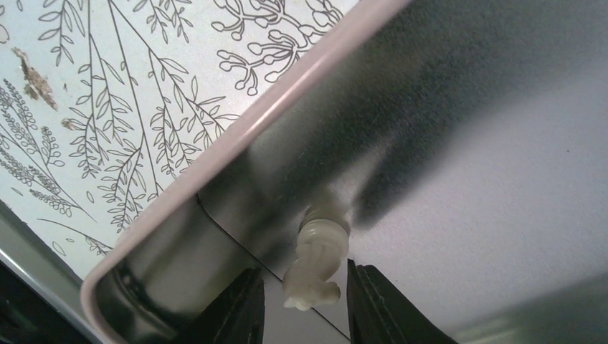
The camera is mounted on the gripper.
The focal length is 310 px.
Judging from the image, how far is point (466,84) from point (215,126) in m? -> About 0.077 metres apart.
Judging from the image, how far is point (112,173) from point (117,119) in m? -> About 0.025 metres apart.
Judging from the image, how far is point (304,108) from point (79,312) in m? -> About 0.183 metres apart.
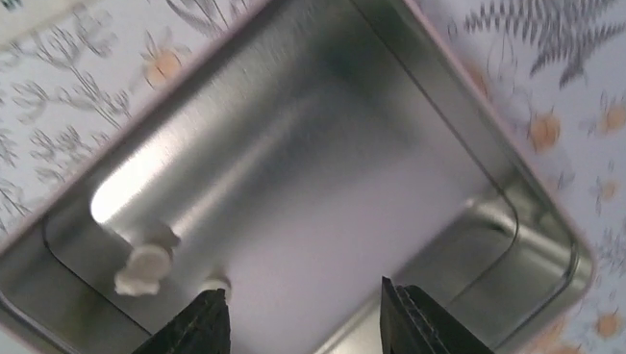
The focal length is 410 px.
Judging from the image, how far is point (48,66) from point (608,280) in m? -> About 0.324 metres apart.
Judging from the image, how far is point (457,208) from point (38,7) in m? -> About 0.219 metres apart.
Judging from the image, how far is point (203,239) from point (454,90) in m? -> About 0.145 metres apart.
